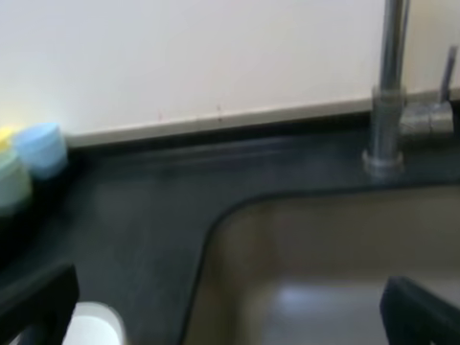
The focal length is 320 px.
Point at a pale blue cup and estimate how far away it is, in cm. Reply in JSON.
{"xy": [37, 143], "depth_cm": 47.4}
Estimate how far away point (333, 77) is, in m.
0.46
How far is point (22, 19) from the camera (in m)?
0.46
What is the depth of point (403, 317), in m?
0.09
